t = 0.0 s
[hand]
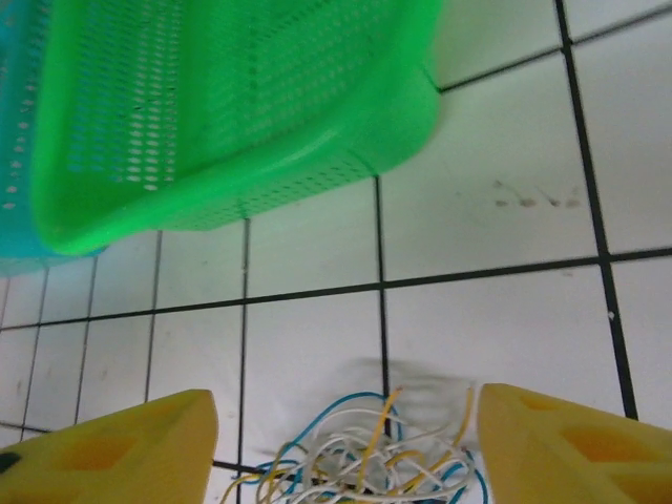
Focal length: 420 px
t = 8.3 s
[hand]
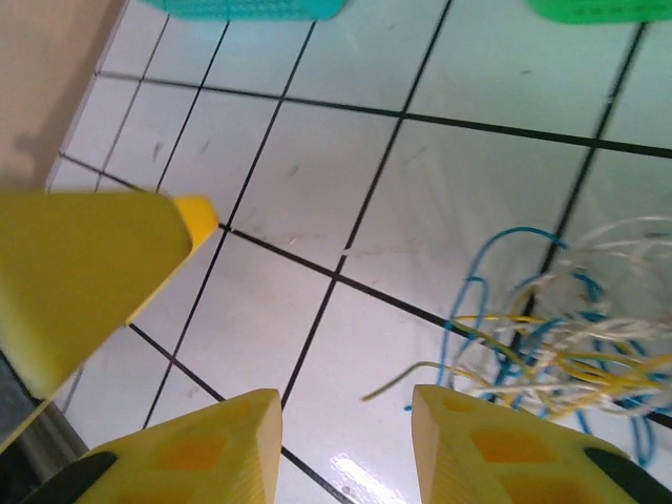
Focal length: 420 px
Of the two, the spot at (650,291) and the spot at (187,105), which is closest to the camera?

spot at (650,291)

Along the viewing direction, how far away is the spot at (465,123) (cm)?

21.7

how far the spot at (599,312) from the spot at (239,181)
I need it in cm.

23.2

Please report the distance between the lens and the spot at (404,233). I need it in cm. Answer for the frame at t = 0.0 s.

21.6

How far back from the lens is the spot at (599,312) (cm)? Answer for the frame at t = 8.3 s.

16.7

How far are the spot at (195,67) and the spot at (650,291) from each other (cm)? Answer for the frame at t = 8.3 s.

36.4

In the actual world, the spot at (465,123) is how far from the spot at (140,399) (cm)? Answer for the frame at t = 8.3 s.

28.5

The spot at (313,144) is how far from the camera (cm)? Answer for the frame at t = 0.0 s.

13.2

